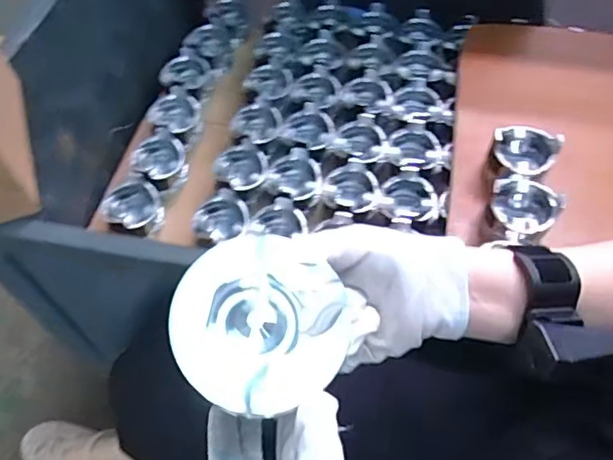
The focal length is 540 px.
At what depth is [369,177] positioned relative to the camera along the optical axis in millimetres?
853

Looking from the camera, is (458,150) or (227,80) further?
(227,80)

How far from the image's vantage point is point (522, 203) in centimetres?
74.9

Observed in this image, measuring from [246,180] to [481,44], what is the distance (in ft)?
1.582

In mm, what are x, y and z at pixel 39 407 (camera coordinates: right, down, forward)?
(-571, 381, 1116)

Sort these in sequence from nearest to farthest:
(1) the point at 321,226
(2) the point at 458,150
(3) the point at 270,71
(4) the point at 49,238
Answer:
(4) the point at 49,238 → (1) the point at 321,226 → (2) the point at 458,150 → (3) the point at 270,71

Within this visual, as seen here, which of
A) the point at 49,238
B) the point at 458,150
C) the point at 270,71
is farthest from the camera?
the point at 270,71

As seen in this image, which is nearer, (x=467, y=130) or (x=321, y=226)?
(x=321, y=226)

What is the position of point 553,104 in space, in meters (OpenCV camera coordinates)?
(0.406, -0.206, 0.902)

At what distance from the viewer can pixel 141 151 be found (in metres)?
0.878

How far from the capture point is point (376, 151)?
2.888ft

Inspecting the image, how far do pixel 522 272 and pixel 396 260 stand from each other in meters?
0.091

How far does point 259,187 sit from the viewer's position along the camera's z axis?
0.846m

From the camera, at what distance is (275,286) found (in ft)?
0.880

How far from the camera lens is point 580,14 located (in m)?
0.943

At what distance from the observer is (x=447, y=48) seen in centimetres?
102.8

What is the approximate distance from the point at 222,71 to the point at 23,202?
0.624 metres

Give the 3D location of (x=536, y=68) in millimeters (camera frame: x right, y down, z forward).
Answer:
(393, -275, 935)

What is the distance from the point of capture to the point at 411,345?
1.093 feet

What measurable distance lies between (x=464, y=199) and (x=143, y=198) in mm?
493

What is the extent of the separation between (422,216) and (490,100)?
26.8 cm

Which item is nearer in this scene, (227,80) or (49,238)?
(49,238)

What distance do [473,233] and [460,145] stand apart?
0.185 meters
